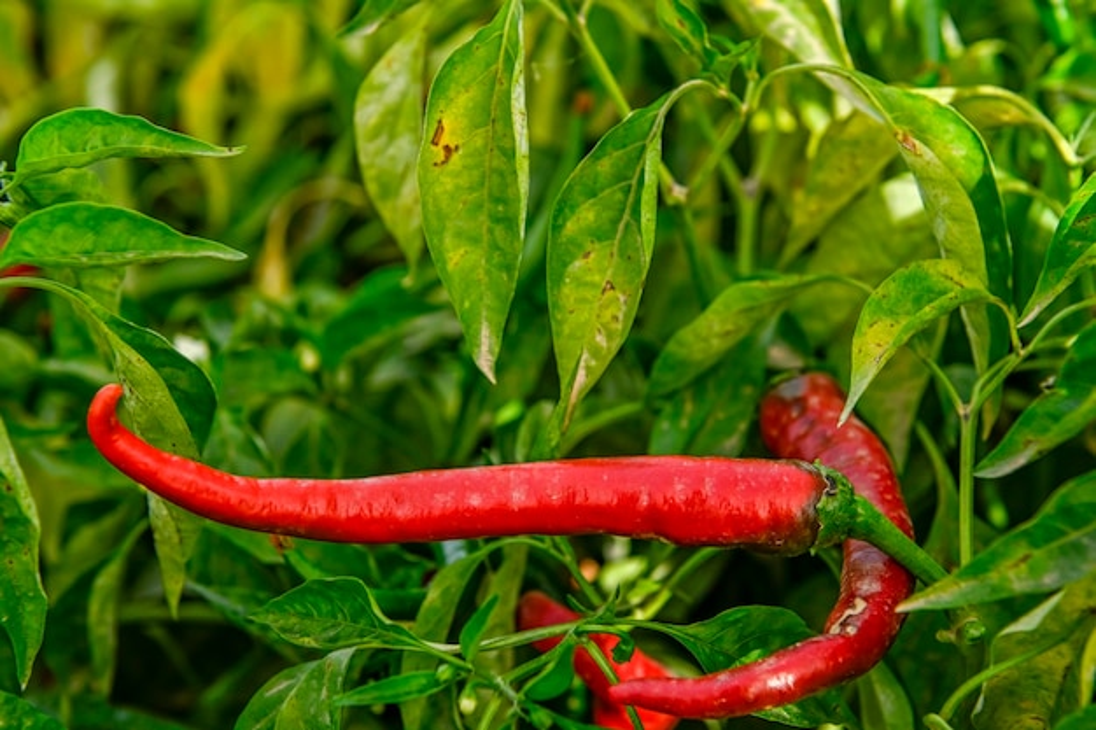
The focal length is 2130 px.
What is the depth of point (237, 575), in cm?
51.5
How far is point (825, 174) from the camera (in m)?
0.52
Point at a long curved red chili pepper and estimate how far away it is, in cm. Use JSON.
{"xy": [498, 496], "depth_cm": 41.2}
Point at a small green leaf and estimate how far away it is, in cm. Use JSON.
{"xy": [601, 249], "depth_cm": 43.3}
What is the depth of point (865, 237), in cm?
51.4
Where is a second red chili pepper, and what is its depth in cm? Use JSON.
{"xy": [858, 578], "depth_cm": 41.7}
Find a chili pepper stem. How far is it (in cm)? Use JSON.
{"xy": [893, 541], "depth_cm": 41.4}
